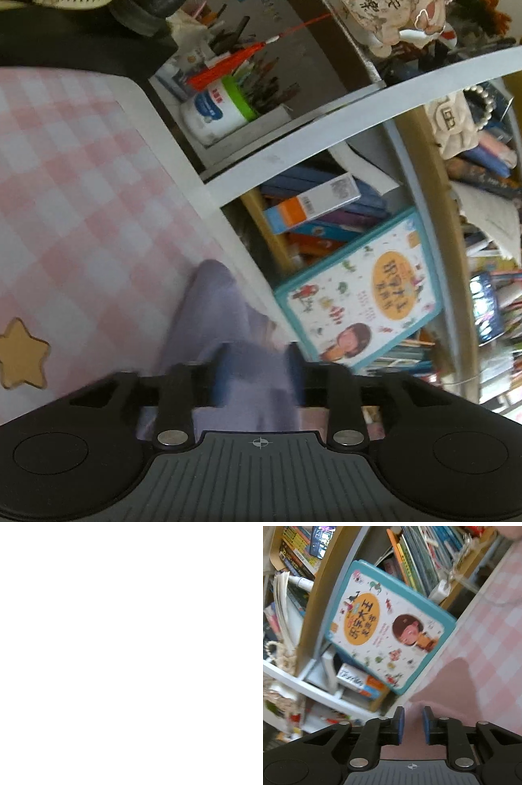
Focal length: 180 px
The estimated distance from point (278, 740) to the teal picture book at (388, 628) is 1.418 meters.
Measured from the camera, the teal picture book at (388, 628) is 0.415 meters away.
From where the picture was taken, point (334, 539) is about 0.318 meters away.
